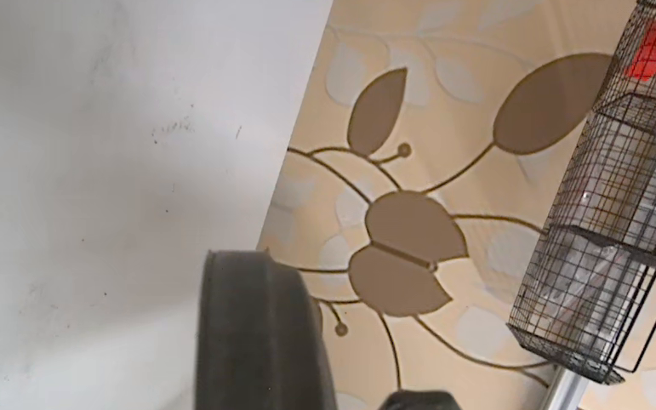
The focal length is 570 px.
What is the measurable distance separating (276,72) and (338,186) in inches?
8.97

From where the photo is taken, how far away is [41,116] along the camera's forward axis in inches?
10.13

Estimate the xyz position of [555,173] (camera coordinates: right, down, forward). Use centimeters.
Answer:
(26.7, -2.8, 71.4)

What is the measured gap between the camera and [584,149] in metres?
0.624

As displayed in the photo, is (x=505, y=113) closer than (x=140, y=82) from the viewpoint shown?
No

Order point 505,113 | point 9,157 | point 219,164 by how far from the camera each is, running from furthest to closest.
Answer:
point 505,113
point 219,164
point 9,157

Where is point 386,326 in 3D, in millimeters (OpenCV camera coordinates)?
(75, 153, 741)

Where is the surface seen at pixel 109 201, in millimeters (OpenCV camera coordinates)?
(-130, 0, 333)

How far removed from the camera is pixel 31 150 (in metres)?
0.255

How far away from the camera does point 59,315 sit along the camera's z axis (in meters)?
0.312

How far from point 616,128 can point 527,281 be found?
167 millimetres

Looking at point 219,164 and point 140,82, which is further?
point 219,164

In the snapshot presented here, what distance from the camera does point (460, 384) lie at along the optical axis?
2.374ft

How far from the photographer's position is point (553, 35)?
715 mm

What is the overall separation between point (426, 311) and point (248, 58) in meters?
0.399

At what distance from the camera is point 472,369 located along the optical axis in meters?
0.722

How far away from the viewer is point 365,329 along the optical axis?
746 mm

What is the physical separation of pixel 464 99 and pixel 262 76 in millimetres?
306

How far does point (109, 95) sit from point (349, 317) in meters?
0.506

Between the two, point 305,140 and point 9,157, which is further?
point 305,140

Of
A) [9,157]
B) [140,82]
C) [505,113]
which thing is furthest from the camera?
[505,113]

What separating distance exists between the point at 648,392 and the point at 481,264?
239mm

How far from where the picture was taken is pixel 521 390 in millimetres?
711
